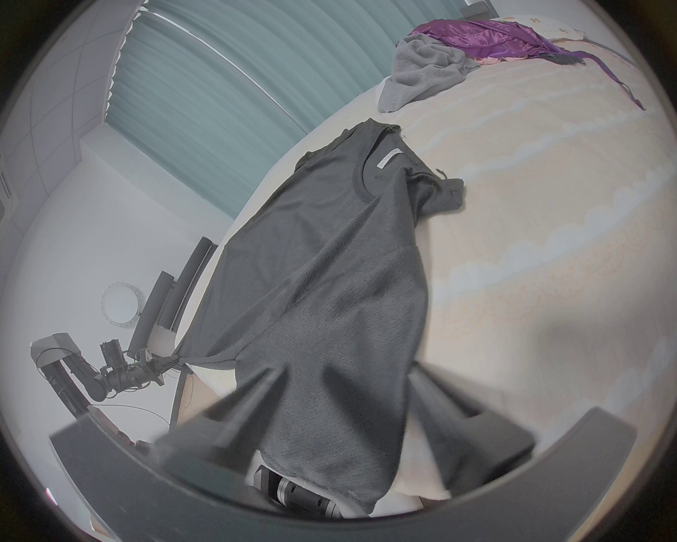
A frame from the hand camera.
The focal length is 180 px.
does the camera sit more than 20cm from the surface at (487, 193)
=> no
What is the depth value of the surface at (219, 197), in cm? Round it.
=> 210
How far away does the surface at (270, 279) sit from the point where this was shot, in cm? Round it.
=> 22
What's the distance to the surface at (286, 215) from the camera position, in cm? Round it.
=> 30
